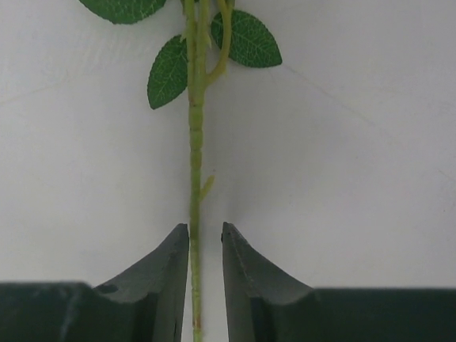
Is the leaves at column 250, row 41 located on the left relative to the gripper in this image?
nope
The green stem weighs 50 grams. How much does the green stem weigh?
The green stem weighs 50 grams.
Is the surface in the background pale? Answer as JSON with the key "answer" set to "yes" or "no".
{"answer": "yes"}
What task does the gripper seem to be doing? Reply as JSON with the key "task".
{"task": "lining up to grasp a plant stem"}
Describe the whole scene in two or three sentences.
A long green stem, which looks like part of an artificial plant, lies on a plain, pale surface with a few dark green leaves near the top of the view. Two dark gripper fingers come in from the bottom, with the lower part of the stem between them. The lighting is rather dim.
